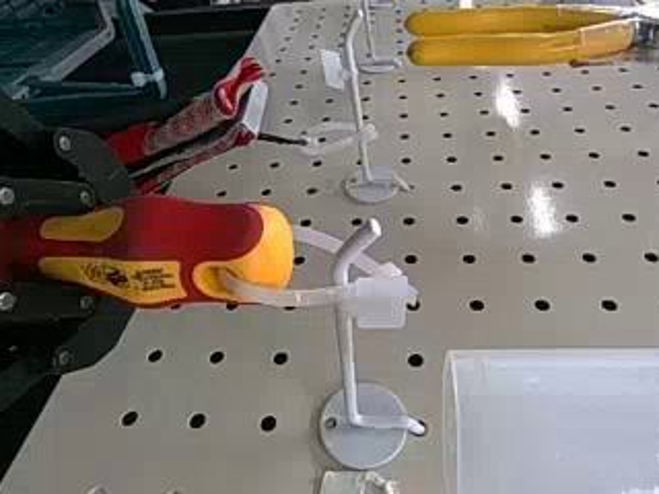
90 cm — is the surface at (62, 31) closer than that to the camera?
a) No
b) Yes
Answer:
b
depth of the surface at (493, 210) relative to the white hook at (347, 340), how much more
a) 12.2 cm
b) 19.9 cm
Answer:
a
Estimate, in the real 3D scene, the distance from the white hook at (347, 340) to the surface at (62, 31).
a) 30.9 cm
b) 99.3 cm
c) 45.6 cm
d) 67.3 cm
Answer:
c
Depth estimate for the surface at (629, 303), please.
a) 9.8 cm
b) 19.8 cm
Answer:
b
